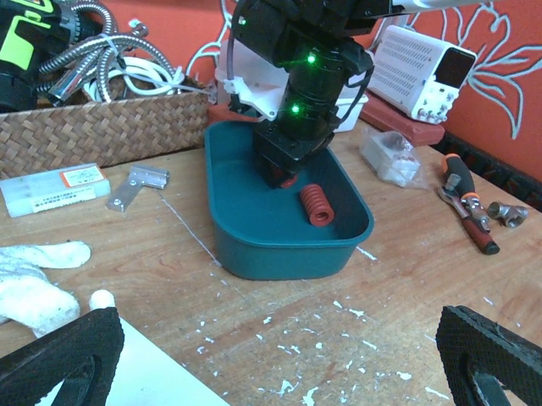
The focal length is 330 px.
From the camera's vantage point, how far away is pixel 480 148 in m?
0.699

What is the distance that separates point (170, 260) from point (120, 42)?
290 millimetres

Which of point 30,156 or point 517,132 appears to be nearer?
point 30,156

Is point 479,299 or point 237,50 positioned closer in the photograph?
point 479,299

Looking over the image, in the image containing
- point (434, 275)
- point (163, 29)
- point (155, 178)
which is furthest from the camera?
point (163, 29)

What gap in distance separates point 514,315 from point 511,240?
15.6cm

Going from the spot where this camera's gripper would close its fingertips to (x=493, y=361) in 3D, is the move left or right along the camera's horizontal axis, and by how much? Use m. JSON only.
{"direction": "right", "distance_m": 0.046}

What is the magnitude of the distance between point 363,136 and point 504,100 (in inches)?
12.50

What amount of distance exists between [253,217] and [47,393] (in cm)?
33.2

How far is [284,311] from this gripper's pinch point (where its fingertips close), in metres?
0.218

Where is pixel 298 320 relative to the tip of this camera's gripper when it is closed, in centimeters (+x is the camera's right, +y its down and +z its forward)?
(1.9, 6.9, 20.3)

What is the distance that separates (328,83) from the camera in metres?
0.312

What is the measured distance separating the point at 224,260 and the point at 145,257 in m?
0.080

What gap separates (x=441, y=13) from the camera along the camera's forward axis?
709 mm

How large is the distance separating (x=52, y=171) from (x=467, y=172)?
595mm

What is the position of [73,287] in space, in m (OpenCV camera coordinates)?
(-0.176, 0.069, 0.283)

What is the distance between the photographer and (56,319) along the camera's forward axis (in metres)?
0.240

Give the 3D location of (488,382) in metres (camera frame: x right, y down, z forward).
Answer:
(0.052, 0.043, 0.080)

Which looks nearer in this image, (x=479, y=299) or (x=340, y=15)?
(x=340, y=15)

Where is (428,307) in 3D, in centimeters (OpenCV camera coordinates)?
(15.6, 10.4, 33.9)

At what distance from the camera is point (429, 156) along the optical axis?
25.77 inches

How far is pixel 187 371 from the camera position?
0.246 m

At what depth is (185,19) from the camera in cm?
55.8

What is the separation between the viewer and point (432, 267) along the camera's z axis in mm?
391

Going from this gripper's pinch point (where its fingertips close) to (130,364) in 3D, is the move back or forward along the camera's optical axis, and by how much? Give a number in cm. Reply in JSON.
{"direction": "forward", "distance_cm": 13.3}

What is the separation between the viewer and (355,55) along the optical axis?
0.982 feet

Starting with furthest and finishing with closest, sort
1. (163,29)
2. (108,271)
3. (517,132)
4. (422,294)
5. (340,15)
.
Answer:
(517,132), (163,29), (422,294), (108,271), (340,15)
